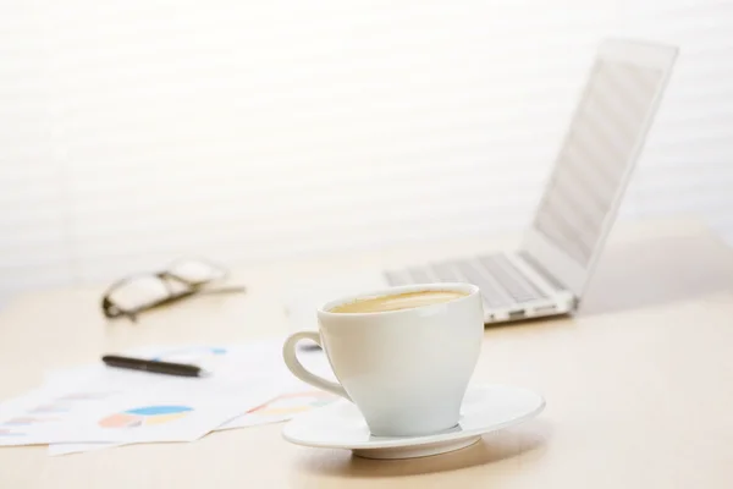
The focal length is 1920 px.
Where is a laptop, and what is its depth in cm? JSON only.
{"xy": [562, 201], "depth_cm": 168.1}
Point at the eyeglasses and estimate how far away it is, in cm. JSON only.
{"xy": [164, 287], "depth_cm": 183.1}
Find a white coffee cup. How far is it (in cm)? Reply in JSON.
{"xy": [401, 360], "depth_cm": 113.7}
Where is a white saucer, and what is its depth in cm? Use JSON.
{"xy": [458, 437], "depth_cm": 113.6}
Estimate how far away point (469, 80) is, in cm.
245.9
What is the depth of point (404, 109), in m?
2.47
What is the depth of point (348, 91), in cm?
246.5
